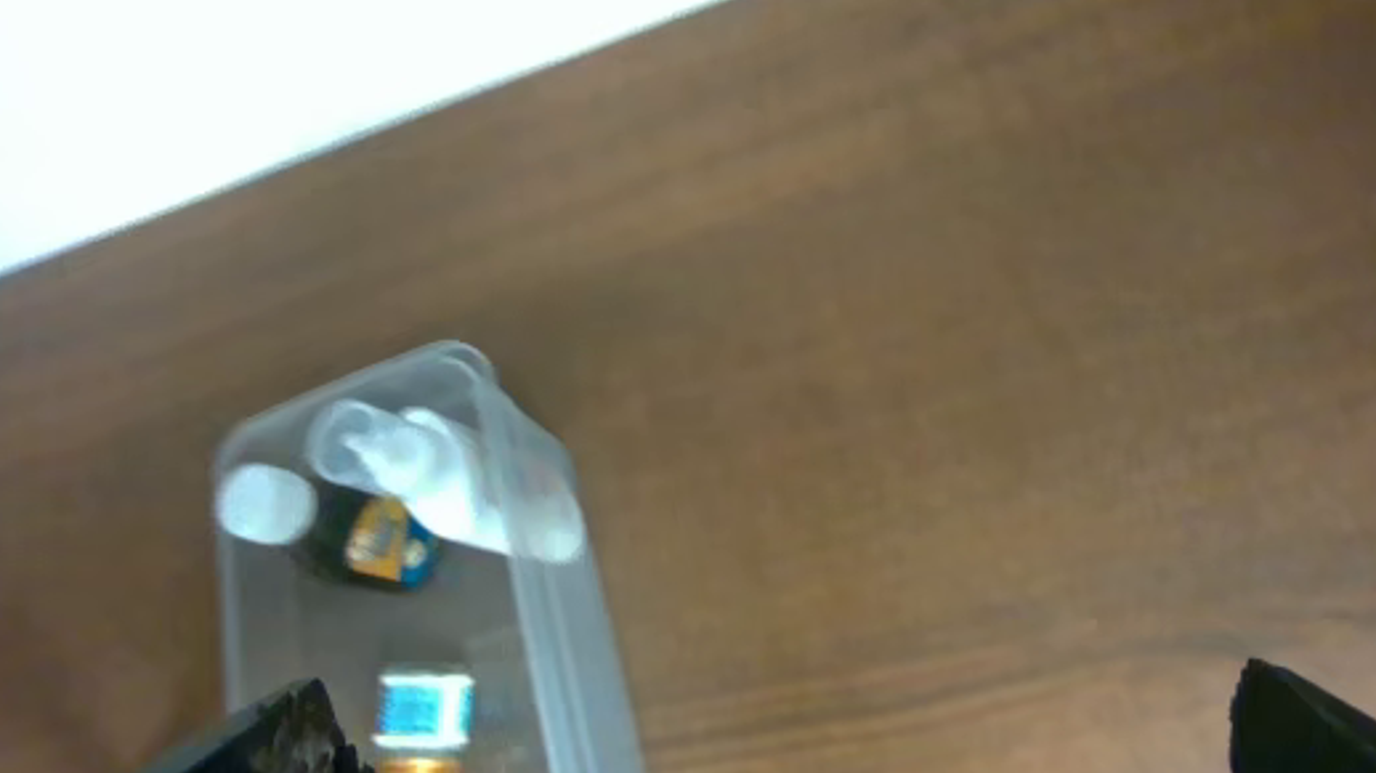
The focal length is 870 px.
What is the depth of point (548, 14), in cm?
50.1
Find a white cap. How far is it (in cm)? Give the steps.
Location: (264, 506)
Edge pixels: (216, 504), (314, 504)
Apparent span = 314 - 216 = 98 px
Physical span ≈ 3.8 cm
Depth = focal length * physical span / apparent span = 870 * 3.8 / 98 = 33.7 cm
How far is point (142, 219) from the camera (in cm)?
57.9
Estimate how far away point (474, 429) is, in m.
0.36
